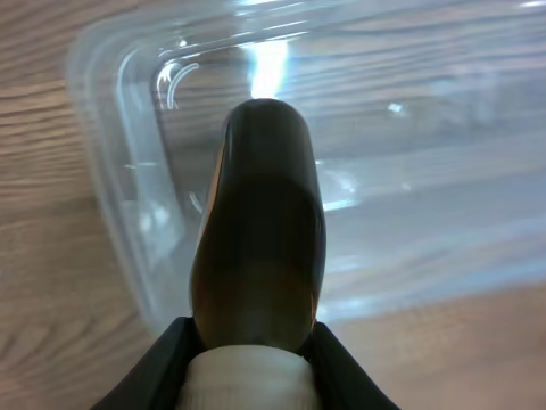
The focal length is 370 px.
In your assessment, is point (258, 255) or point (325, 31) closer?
point (258, 255)

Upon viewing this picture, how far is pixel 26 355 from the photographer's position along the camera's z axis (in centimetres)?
26.6

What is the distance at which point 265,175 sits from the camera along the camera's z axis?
0.368 ft

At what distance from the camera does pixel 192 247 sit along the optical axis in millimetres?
255

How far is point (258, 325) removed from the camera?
0.080 m

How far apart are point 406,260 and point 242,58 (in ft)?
0.609

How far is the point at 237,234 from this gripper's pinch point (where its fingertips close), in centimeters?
2.7

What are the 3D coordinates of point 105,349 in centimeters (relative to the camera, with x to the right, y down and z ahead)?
(-12.9, 11.0, 27.3)

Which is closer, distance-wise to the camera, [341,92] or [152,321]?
[341,92]

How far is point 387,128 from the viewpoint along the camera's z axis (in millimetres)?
246

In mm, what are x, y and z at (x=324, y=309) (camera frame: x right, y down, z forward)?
(39, 81, 289)

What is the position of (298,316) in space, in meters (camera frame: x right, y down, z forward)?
(0.006, 0.026, 0.086)

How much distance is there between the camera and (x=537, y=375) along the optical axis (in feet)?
1.123

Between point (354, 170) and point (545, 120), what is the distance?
13.3 centimetres

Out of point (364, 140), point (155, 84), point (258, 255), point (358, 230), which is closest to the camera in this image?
point (258, 255)

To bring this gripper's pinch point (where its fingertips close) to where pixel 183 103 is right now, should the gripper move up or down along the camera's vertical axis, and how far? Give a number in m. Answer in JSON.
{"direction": "up", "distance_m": 0.096}

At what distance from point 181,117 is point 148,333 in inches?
6.41

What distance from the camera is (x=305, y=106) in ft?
0.768

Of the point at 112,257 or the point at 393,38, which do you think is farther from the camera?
the point at 112,257

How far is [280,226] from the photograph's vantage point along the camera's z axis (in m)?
0.101

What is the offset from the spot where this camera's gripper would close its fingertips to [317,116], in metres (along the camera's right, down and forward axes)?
(0.035, -0.090, 0.143)

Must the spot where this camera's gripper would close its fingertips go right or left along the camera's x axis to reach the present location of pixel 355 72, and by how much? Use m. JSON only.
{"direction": "right", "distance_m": 0.058}

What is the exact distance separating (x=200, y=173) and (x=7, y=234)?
136 millimetres

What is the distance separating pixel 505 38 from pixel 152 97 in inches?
8.69

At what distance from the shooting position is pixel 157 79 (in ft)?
0.709

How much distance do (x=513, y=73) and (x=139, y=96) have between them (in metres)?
0.237

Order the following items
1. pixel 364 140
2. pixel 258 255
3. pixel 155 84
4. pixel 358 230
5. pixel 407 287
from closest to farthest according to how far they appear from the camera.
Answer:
pixel 258 255 < pixel 155 84 < pixel 364 140 < pixel 358 230 < pixel 407 287
